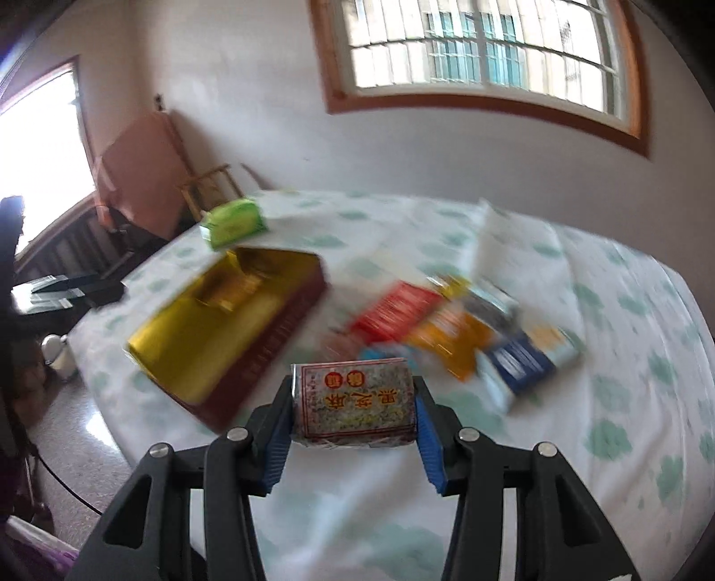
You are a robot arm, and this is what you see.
Point (170,232) sits seventy-six inches from the camera.
Of point (274,363) and point (314,148), the lower depth value goes to point (274,363).
Along the camera's viewing axis, point (408,320) is eleven inches out.
Of point (557,244) and point (222,196), the one with the larger depth is point (222,196).
